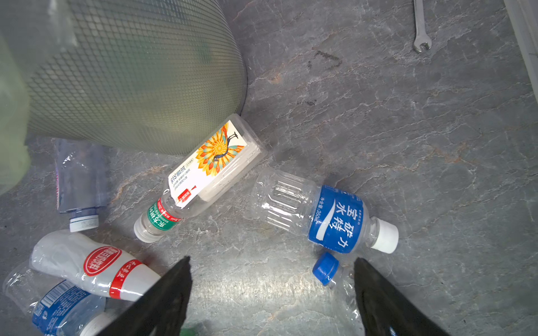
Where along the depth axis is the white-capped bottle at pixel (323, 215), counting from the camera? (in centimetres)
Maybe 19.6 centimetres.
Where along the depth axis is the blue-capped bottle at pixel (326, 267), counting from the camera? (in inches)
Its depth is about 8.4 inches.
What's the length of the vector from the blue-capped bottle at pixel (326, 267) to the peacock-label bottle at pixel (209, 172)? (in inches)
About 6.7 inches apart.
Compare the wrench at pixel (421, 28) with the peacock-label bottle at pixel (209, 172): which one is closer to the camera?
That's the peacock-label bottle.
